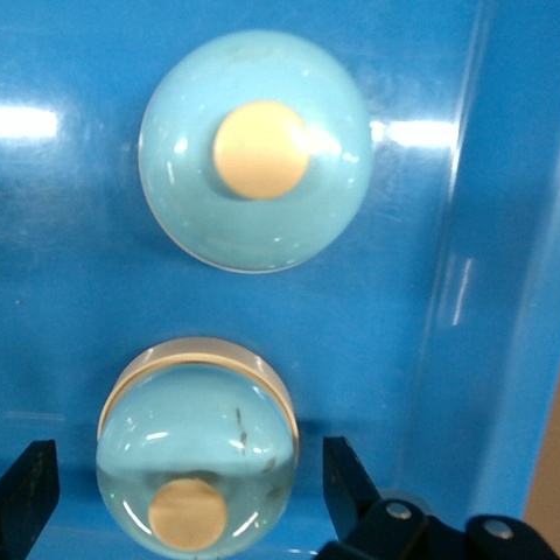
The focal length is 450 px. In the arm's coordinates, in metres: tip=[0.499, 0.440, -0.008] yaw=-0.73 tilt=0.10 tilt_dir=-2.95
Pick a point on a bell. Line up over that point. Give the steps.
Bell: pixel (254, 151)
Where the gripper would land: (190, 446)
Error right in the picture ≈ 0.022 m
Error up in the picture ≈ 0.099 m
Picture right, in the arm's axes = (cos(yaw), sin(yaw)) = (cos(-0.73), sin(-0.73)) = (0.745, -0.667)
Picture up, in the arm's axes = (-sin(yaw), cos(yaw)) = (0.667, 0.745)
Move = error right × picture right + error up × picture up = 0.022 × (0.745, -0.667) + 0.099 × (0.667, 0.745) = (0.082, 0.059) m
Goal = tip + move = (0.499, 0.440) + (0.082, 0.059) = (0.581, 0.499) m
Length of the move = √(0.082² + 0.059²) = 0.101 m
Already lined up (within 0.02 m)? 0.101 ≥ 0.02, so no
